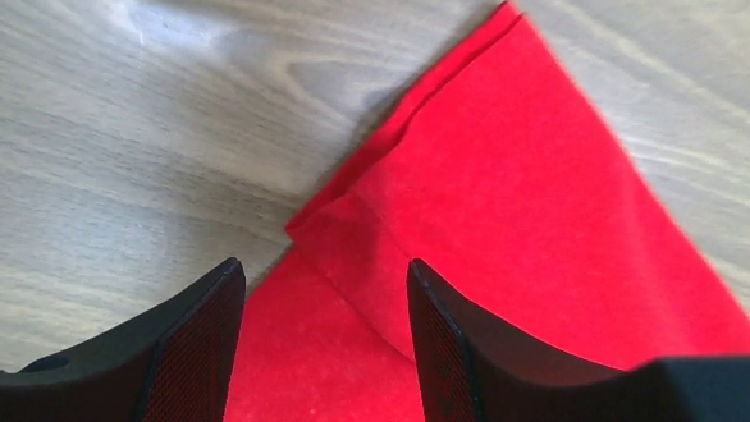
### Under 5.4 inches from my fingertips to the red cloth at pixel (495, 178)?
Yes.

